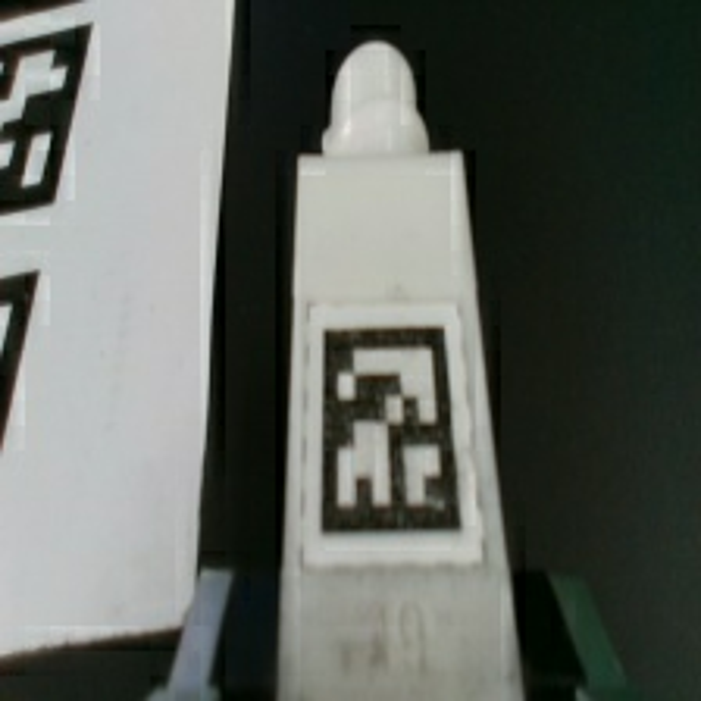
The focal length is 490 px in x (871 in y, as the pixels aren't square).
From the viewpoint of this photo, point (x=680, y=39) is 0.144 metres away.
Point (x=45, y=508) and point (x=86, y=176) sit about 0.062 metres from each other.
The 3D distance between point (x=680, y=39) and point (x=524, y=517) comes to 0.101 metres.
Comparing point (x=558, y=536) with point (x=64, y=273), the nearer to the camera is point (x=558, y=536).
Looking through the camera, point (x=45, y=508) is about 0.115 metres away.
